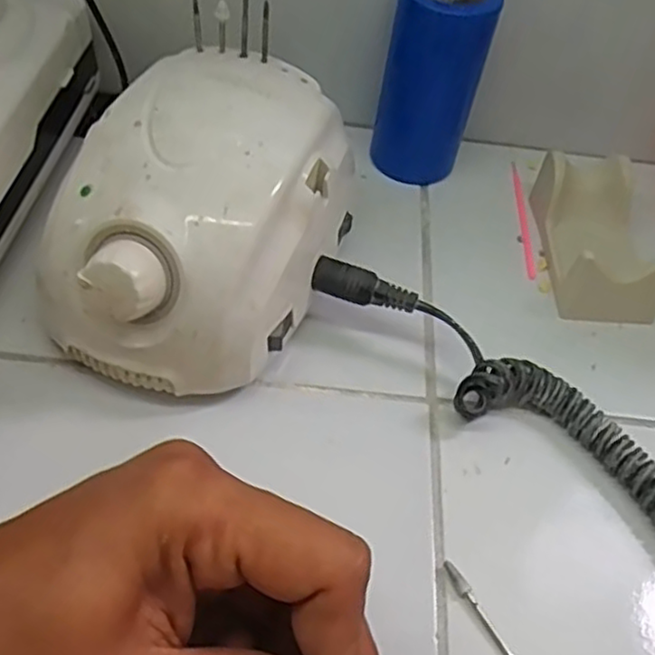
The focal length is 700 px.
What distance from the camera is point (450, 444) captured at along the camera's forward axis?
29.4cm

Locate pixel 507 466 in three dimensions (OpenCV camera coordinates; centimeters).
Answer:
(7.5, 5.7, 28.9)

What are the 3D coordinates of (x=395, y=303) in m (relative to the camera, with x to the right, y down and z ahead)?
(0.030, -0.010, 0.304)

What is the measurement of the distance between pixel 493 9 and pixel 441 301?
140 millimetres

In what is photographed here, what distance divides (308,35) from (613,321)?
0.28 metres

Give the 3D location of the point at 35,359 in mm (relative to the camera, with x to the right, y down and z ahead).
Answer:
(-123, 14, 296)

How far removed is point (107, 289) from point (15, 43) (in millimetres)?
147

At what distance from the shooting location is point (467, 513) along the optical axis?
0.899 ft

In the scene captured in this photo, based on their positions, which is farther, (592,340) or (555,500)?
(592,340)

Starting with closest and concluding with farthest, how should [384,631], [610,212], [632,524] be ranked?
[384,631] → [632,524] → [610,212]

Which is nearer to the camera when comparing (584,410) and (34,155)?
(584,410)

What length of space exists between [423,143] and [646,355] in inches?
6.21

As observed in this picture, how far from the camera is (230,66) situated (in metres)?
0.30

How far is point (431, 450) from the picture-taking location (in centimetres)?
29.1

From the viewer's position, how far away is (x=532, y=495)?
282mm

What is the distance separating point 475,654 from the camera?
0.790ft

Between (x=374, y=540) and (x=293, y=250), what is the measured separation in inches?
4.58

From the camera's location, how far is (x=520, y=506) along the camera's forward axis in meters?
0.28

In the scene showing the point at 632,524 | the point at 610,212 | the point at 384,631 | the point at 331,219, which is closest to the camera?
the point at 384,631

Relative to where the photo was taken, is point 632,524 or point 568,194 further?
point 568,194

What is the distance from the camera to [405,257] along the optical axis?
0.36 metres

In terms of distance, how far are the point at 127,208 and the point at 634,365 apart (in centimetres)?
23.9

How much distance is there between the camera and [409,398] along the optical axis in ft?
1.01
